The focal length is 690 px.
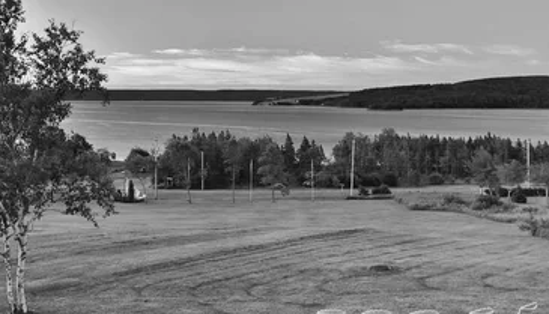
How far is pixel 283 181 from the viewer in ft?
261

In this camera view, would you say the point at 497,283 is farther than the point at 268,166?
No

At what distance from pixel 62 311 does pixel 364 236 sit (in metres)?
22.5

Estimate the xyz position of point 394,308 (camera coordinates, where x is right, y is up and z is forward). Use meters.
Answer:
(3.64, -4.59, 21.03)

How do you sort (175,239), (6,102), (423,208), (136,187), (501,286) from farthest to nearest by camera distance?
(136,187) → (423,208) → (175,239) → (501,286) → (6,102)

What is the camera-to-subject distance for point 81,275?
2798cm

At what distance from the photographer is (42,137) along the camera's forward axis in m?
20.6

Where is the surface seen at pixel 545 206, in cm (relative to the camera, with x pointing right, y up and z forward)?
(2805, -513, 7177)

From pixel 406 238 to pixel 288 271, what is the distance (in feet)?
42.4

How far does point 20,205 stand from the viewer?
803 inches

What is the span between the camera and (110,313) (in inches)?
819

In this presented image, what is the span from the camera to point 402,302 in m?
22.0

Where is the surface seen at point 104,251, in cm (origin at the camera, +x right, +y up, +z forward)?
(-822, -458, 3364)

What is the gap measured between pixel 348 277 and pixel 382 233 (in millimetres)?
14802

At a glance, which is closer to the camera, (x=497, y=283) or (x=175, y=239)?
(x=497, y=283)

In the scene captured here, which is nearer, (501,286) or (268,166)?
(501,286)

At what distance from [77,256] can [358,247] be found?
14074mm

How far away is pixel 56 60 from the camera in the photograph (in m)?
20.7

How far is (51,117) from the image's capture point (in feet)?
68.8

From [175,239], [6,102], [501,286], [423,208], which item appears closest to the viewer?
[6,102]

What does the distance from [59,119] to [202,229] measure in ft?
73.3

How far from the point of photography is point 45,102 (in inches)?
800

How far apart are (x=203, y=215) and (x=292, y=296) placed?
32.5 meters
